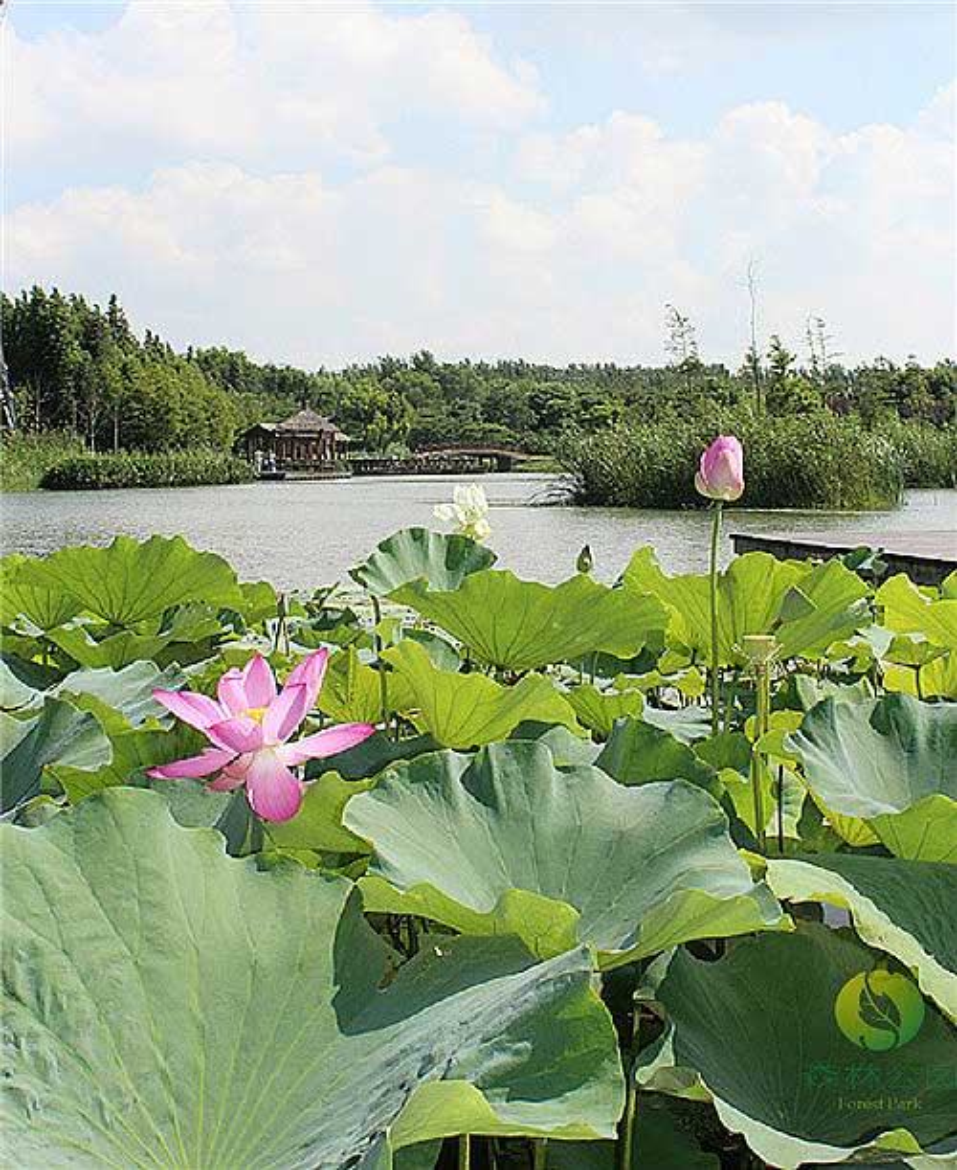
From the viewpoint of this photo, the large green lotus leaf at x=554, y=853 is 2.18 m away.
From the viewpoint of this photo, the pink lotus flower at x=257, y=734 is 2.16 m away.
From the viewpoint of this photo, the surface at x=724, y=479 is 2.36 m away.
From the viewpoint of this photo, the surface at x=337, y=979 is 2.13 m away.
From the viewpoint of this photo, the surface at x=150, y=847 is 2.14 m away.
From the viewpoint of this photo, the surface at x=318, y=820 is 2.21 m away.
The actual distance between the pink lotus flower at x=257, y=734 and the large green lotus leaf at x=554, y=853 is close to 0.35 m.
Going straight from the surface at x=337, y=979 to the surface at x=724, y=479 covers 0.73 m.
